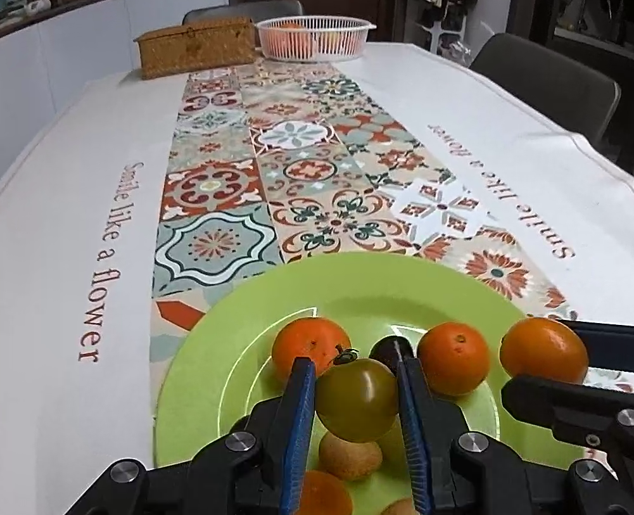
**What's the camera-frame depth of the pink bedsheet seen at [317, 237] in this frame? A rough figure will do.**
This image doesn't seem to have a pink bedsheet in it.

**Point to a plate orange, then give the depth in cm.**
[453, 358], 18 centimetres

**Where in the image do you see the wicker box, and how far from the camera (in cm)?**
[196, 46], 71 centimetres

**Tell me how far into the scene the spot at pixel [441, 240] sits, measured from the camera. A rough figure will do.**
Looks like 30 centimetres.

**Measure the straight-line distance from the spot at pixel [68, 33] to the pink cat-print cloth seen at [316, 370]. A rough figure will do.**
There isn't a pink cat-print cloth in this view.

